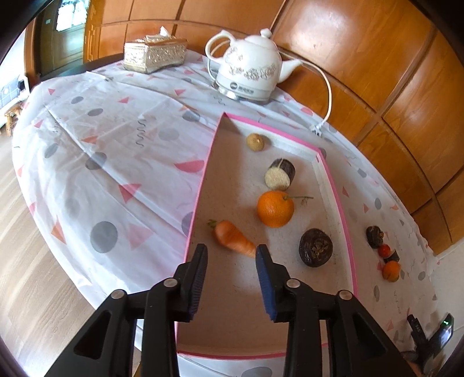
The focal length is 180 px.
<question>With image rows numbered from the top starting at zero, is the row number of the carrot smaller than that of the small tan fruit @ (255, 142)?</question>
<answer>No.</answer>
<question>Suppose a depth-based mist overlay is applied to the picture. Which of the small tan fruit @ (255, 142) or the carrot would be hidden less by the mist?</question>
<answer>The carrot.</answer>
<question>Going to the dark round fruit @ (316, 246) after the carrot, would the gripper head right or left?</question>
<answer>Right.</answer>
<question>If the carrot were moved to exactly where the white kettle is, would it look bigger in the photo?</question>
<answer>No.</answer>
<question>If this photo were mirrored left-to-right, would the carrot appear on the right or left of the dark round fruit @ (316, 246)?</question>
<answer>Right.</answer>
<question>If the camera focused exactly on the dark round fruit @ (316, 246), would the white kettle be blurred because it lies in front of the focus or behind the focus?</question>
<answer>Behind the focus.</answer>
